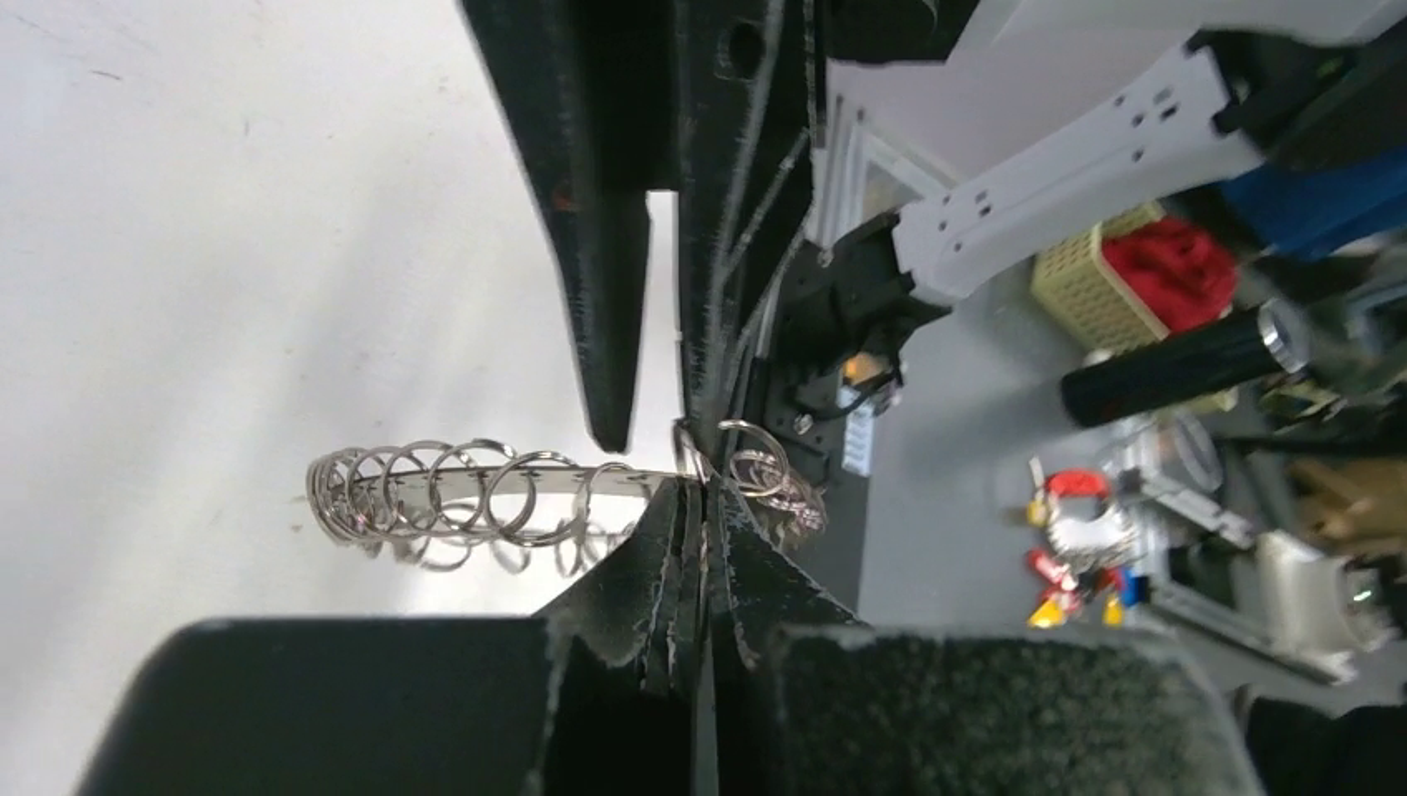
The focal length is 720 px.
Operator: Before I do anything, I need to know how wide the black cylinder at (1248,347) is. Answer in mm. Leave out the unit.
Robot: 63
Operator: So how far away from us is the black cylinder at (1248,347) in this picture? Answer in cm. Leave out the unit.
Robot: 66.0
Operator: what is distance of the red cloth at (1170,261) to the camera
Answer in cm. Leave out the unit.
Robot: 87.3
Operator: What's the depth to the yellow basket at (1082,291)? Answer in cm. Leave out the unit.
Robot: 80.2
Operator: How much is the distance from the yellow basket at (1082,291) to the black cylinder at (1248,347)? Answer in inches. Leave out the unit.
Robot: 7.1
